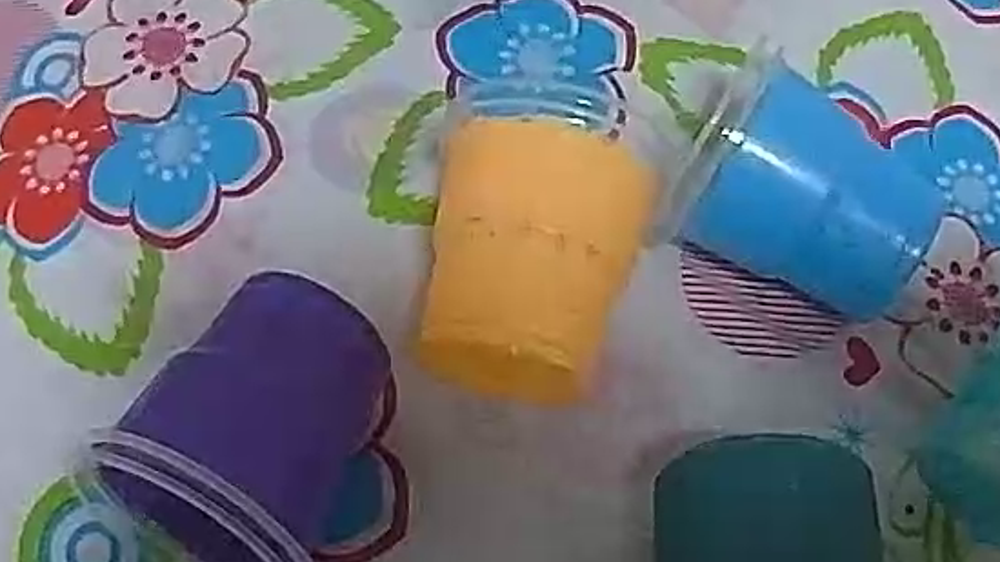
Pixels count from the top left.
(1) To guide a person at the camera from the purple cup at (237, 444) to the orange cup at (540, 206), do I say go left or right?
Solution: right
(2) If I poke the left side of the blue cup at (793, 190), as seen in the image, does it move closer to the orange cup at (540, 206)?
Solution: no
(3) From the camera's view, which side of the purple cup at (237, 444) faces away from the blue cup at (793, 190), right or left, so a sideways reach there won't hit the blue cup at (793, 190)?
Solution: left
(4) Reading the image line by line, starting at the top like a page of text, which of the blue cup at (793, 190) or the purple cup at (237, 444) comes later?
Solution: the purple cup
